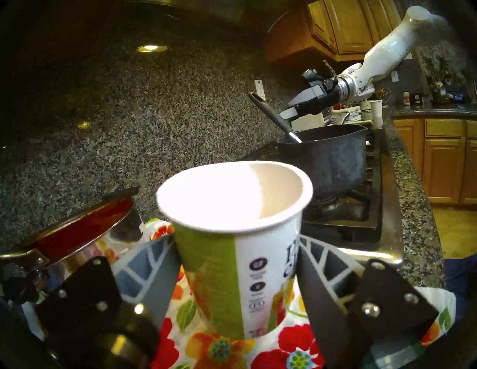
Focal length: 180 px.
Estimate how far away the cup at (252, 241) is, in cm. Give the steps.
Real size ≈ 10.8 cm
Edge pixels: (222, 162), (282, 319)
Size in pixels = √((282 - 222)² + (319 - 162)²) = 168 px
Distance = focal length × real size / size in pixels = 180 × 10.8 / 168 = 11.6 cm
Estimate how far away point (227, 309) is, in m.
0.085
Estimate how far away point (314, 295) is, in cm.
7.5
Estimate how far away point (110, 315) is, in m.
0.048
